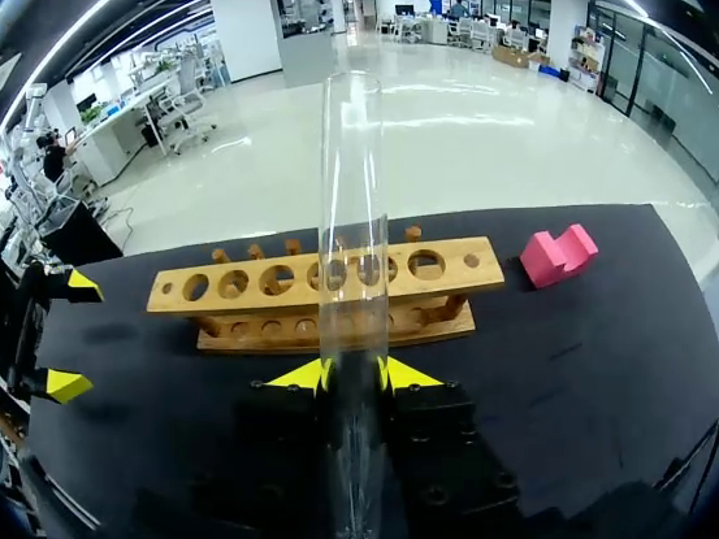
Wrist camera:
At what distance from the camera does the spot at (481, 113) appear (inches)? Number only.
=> 89.1
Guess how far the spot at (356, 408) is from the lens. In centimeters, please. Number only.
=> 8.6
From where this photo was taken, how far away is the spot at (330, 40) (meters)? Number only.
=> 2.594
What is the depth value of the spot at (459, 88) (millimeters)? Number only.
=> 2693
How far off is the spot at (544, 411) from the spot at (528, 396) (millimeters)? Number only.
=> 21
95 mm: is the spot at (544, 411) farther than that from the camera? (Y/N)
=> Y.
